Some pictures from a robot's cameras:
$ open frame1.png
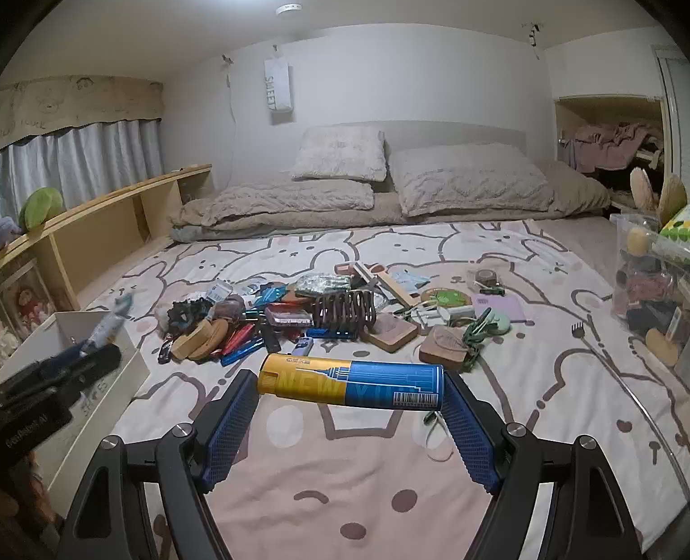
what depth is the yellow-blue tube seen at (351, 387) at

4.0 inches

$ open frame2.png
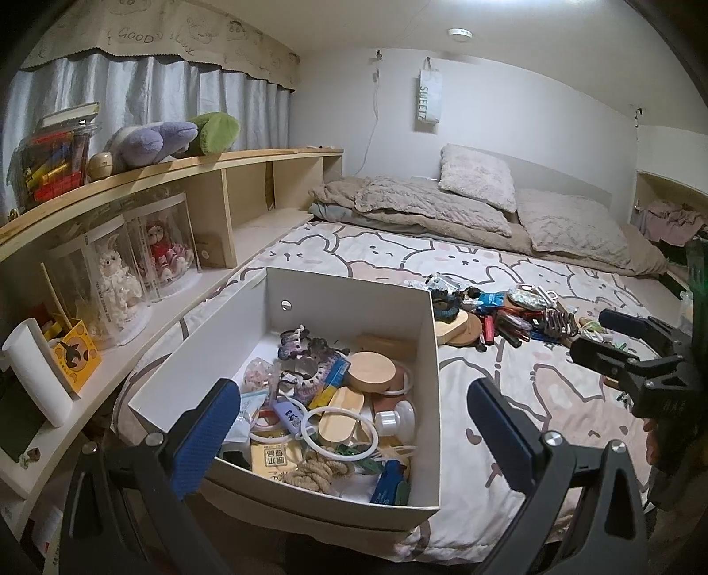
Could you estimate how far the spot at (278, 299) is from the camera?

17.5 inches

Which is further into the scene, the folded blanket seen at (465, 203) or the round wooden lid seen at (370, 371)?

the folded blanket

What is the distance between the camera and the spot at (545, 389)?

14.4 inches

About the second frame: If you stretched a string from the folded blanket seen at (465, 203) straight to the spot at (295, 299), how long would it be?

37.1 inches

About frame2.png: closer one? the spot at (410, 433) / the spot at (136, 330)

the spot at (410, 433)

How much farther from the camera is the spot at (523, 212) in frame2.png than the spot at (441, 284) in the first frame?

20.1 inches

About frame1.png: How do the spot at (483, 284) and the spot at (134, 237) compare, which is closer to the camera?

the spot at (483, 284)

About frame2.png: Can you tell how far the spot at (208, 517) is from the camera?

7.6 inches

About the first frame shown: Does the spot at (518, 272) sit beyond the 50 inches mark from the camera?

no

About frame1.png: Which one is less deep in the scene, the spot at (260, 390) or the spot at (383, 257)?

the spot at (260, 390)

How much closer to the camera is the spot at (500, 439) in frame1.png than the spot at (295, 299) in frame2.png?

14.9 inches

